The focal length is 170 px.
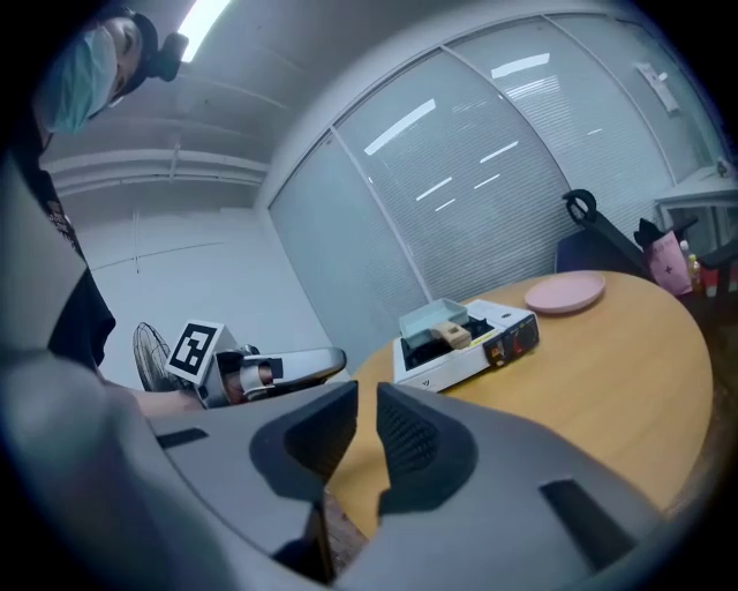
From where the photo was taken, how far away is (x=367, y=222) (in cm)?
118.9

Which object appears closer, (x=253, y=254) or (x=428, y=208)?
(x=428, y=208)

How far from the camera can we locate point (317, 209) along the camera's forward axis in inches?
53.80

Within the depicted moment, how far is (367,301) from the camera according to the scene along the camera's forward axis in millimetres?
1360

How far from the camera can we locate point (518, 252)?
2.596 feet

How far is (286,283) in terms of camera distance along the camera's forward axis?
64.28 inches

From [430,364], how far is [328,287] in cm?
130.8

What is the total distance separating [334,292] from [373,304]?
0.37m

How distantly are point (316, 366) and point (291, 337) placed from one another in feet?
4.96

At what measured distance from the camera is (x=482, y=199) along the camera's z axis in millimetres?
810

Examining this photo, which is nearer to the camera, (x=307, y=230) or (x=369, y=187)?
(x=369, y=187)

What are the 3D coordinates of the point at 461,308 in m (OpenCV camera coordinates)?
(0.216, 0.032, 0.381)

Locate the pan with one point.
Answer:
(434,319)

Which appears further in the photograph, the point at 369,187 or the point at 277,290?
the point at 277,290

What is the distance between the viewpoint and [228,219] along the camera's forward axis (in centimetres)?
151.0

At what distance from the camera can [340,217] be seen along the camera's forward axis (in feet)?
4.21

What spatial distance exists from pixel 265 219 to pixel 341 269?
1181 millimetres

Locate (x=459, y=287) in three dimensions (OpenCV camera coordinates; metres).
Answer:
(0.555, -0.045, 1.009)
